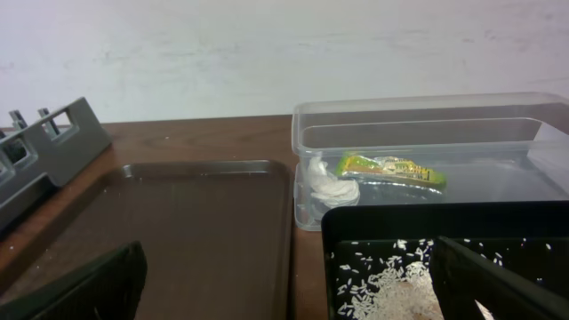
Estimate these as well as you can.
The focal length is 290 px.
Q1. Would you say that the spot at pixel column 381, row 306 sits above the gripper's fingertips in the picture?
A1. no

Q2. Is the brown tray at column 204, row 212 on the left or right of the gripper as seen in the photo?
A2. left

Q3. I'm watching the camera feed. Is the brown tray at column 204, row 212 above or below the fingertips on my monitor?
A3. above

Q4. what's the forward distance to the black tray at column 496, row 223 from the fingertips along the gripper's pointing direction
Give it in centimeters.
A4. 16.4 centimeters

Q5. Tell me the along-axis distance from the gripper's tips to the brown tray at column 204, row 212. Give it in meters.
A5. 0.233 meters

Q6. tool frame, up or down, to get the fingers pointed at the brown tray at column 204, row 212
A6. down

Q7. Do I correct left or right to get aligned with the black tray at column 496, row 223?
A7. right

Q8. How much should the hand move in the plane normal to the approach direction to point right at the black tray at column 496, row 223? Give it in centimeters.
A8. 21.5 centimeters right, 10.7 centimeters down

